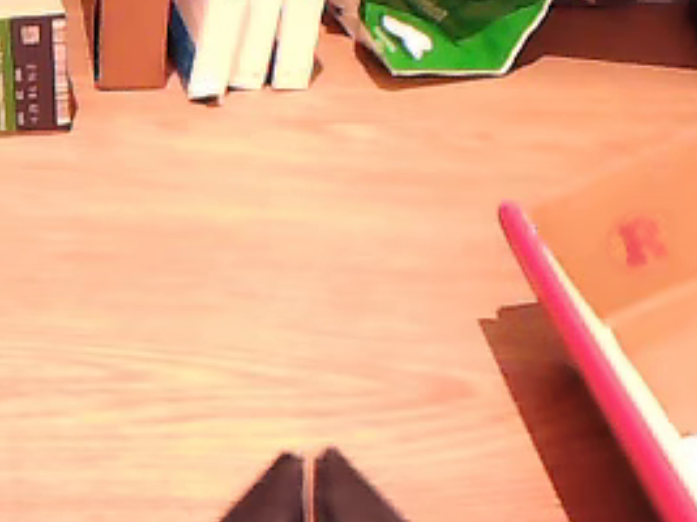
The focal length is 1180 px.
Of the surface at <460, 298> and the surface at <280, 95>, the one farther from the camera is the surface at <280, 95>.
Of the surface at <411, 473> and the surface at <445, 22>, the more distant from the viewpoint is the surface at <445, 22>.
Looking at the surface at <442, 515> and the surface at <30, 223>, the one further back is the surface at <30, 223>.
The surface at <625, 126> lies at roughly 50.5 centimeters from the camera.
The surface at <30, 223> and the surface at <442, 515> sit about 17.9 centimeters from each other.
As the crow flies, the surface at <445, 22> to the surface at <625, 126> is 9.8 centimeters.
